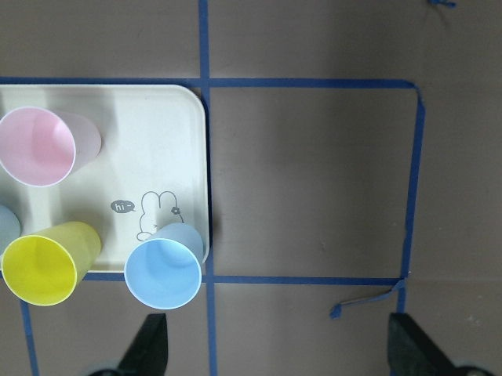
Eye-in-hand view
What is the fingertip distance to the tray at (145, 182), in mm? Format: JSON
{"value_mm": 305}
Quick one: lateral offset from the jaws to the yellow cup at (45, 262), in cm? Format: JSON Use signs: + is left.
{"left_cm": 24.6}
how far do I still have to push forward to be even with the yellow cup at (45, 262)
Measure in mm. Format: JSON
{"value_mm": 240}
